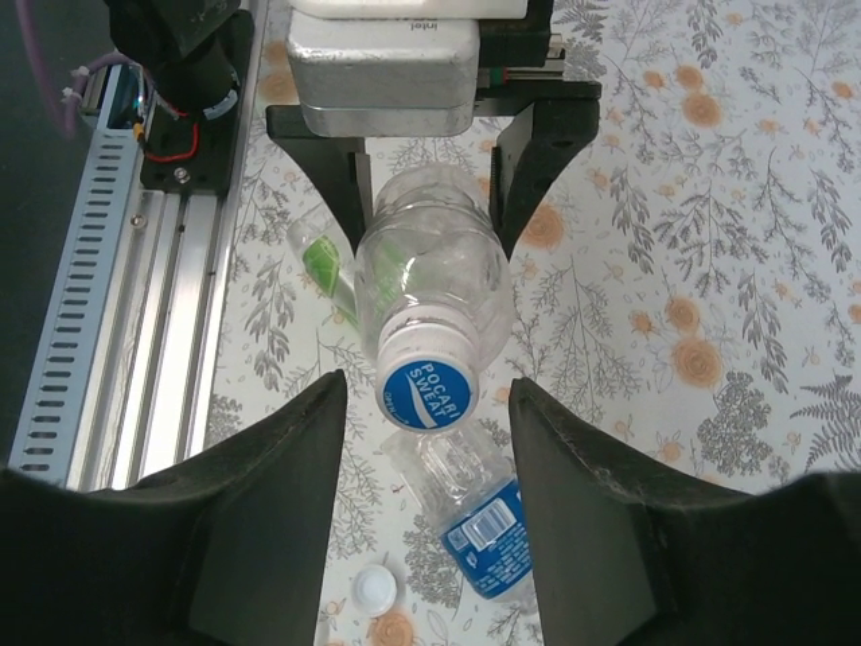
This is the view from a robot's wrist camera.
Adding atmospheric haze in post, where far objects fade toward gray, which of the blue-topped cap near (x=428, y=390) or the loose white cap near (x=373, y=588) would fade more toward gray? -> The loose white cap
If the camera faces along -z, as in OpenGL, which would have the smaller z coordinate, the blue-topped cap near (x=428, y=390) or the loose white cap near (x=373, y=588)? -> The loose white cap
